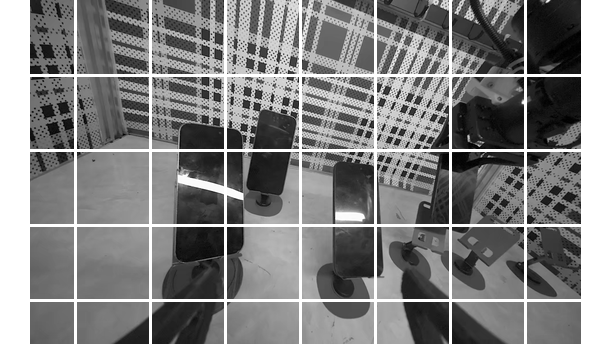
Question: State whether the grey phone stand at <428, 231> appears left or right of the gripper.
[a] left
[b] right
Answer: [b] right

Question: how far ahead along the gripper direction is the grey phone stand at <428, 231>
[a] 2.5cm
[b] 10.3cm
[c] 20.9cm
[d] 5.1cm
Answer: [c] 20.9cm

